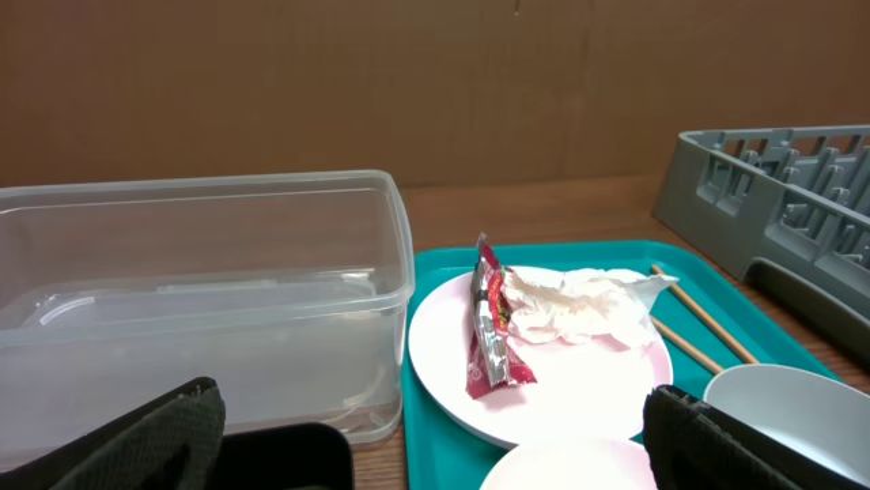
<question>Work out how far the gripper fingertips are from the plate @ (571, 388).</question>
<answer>~24.3 cm</answer>
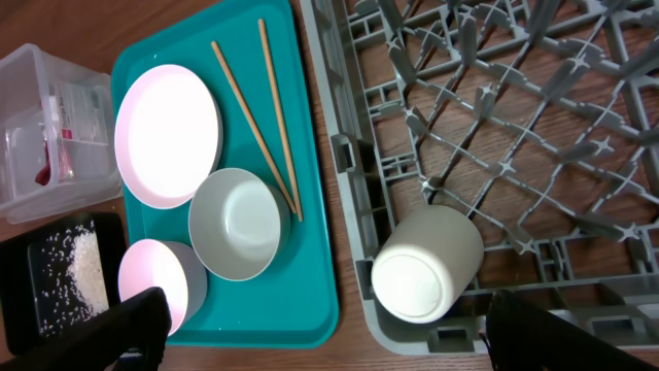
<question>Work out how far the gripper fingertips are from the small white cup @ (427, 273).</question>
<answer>~13.6 cm</answer>
